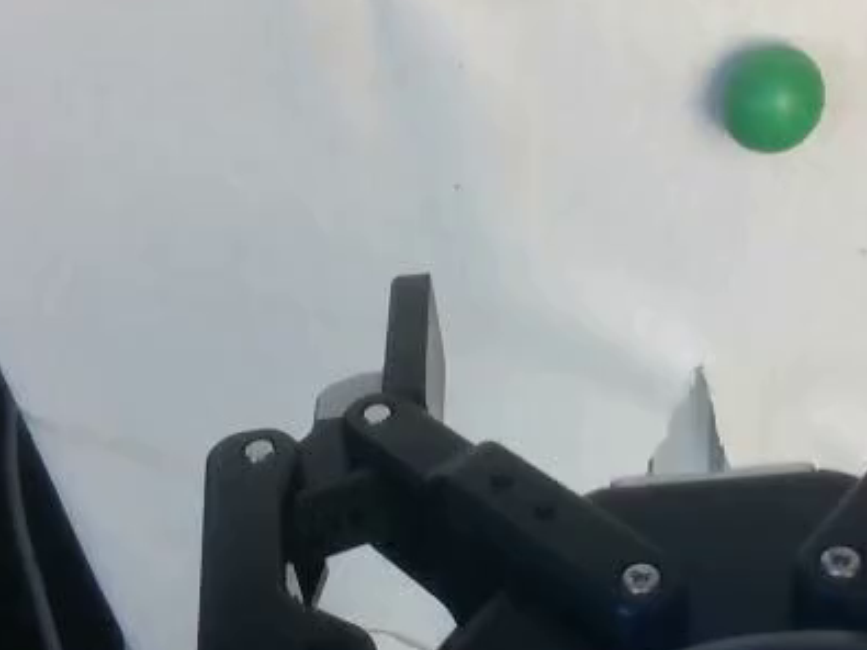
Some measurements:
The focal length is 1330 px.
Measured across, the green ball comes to 41 mm.
